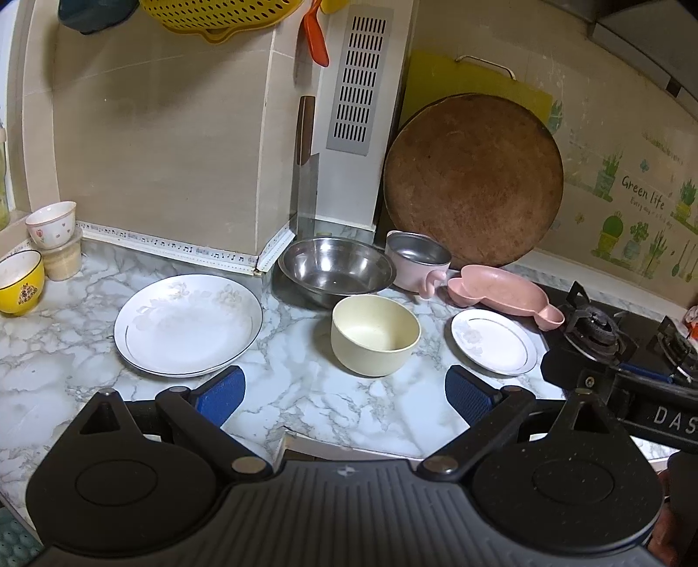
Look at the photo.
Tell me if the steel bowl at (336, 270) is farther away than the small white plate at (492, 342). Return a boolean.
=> true
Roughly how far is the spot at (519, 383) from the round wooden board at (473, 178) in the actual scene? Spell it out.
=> thirty-eight centimetres
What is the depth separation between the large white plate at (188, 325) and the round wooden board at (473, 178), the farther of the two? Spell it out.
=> fourteen centimetres
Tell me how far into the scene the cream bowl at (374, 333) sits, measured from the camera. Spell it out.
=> forty-six centimetres
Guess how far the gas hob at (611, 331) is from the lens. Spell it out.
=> fifty centimetres
